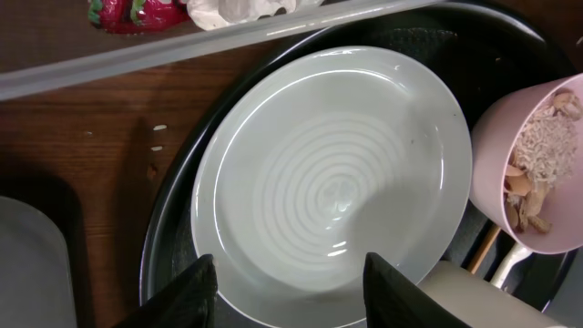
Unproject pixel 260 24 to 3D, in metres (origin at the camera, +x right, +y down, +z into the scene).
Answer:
(-0.016, -0.072, 0.151)

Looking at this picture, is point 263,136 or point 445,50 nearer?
point 263,136

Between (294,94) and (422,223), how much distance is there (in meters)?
0.142

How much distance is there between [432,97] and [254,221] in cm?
13.6

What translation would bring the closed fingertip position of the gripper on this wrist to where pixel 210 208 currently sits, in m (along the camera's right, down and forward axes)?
(-0.046, -0.009, 0.076)

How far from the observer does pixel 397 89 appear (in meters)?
0.183

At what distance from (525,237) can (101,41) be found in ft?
0.941

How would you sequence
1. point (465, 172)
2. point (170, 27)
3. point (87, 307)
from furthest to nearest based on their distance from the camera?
point (465, 172) > point (87, 307) > point (170, 27)

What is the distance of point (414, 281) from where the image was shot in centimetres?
22.1

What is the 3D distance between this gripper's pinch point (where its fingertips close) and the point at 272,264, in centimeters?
11.2

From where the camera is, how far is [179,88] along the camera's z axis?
0.158 metres

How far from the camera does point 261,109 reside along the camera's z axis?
0.164 metres

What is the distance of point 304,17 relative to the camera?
5.96 inches

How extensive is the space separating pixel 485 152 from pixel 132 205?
0.219 metres

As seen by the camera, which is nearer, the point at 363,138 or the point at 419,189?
the point at 363,138

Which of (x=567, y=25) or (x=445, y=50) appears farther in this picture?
(x=567, y=25)

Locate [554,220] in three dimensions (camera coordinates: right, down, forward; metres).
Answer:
(0.197, 0.042, 0.220)

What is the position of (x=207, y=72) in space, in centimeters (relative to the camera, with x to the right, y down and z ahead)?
(-4.6, -5.0, 16.0)

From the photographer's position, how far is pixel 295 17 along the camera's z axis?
0.151 metres

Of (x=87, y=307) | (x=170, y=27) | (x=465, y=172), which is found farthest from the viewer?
(x=465, y=172)

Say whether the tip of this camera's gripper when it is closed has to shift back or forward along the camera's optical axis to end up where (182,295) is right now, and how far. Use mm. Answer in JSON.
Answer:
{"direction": "back", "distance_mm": 28}

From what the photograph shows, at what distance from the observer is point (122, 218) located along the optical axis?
0.550 feet

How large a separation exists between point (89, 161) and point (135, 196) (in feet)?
0.095

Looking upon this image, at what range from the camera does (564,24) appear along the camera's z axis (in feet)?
0.720

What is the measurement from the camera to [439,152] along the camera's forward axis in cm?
20.7

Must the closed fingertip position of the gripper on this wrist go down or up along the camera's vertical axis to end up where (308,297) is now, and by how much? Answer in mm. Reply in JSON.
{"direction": "down", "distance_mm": 64}

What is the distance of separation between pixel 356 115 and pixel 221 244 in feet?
0.383
